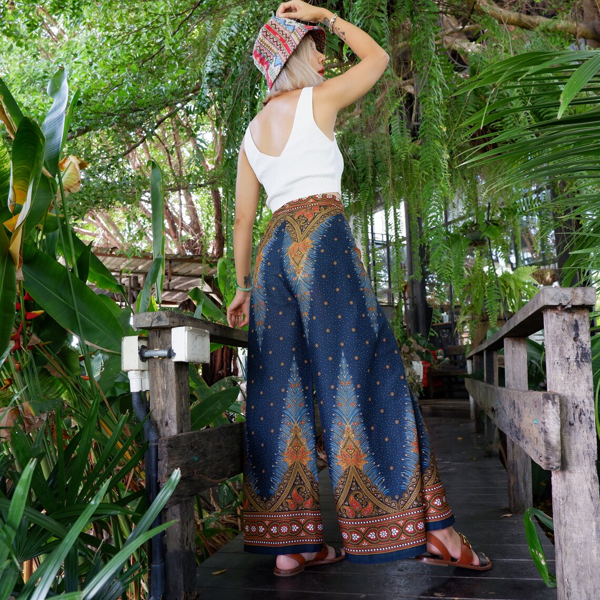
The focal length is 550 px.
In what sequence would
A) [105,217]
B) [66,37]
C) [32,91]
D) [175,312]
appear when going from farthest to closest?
1. [105,217]
2. [66,37]
3. [32,91]
4. [175,312]

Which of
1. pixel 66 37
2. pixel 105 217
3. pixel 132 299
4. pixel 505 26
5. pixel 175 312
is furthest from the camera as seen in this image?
pixel 105 217

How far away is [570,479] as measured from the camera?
1006mm

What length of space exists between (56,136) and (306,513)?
41.6 inches

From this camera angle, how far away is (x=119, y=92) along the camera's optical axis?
8.47 feet

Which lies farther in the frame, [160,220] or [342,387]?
[160,220]

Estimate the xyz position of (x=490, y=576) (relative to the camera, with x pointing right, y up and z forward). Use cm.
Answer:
(46, -67, 133)

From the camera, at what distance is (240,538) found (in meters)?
1.79

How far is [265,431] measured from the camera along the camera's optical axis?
1.44m

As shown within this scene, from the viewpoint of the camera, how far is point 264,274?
4.81 ft

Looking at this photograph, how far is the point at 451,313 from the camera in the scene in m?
7.96

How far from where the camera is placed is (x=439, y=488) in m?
1.33

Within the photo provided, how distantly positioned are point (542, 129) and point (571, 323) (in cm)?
35

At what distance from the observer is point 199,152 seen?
2.17m

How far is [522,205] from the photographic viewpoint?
2406 mm

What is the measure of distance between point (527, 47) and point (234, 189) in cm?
108

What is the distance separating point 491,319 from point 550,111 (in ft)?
4.19

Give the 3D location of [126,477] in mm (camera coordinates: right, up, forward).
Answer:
(-486, -495, 1544)

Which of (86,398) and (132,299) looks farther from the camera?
(132,299)

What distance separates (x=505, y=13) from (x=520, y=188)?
92cm

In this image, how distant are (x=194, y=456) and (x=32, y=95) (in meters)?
3.08

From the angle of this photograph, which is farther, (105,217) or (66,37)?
(105,217)

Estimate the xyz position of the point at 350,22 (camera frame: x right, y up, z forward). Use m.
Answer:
(0.14, 0.77, 1.53)
